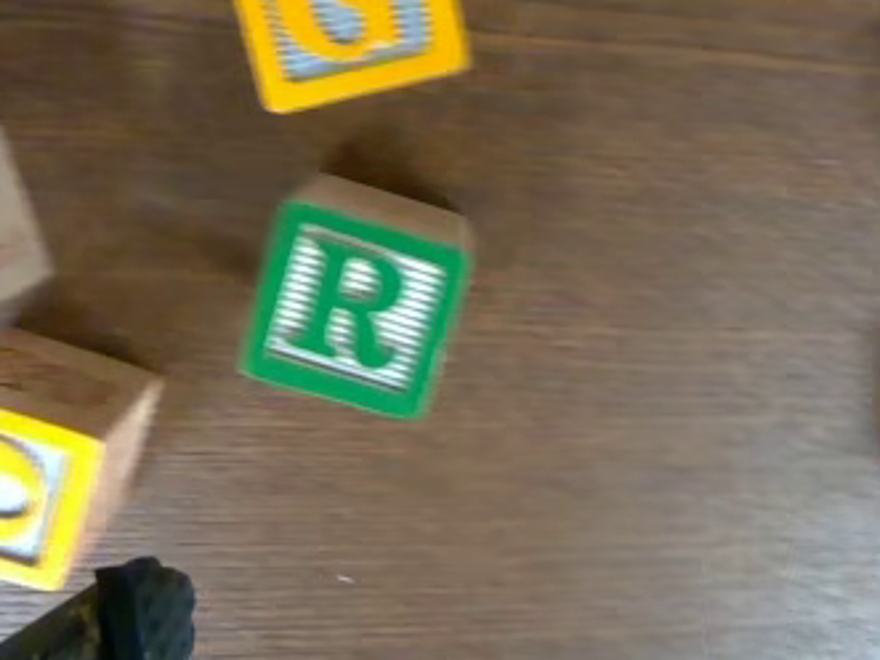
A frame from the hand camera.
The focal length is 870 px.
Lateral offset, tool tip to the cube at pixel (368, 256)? 1.0 inches to the left.
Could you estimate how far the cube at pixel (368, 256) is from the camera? ~5.3 inches.
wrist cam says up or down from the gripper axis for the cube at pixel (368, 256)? Up.
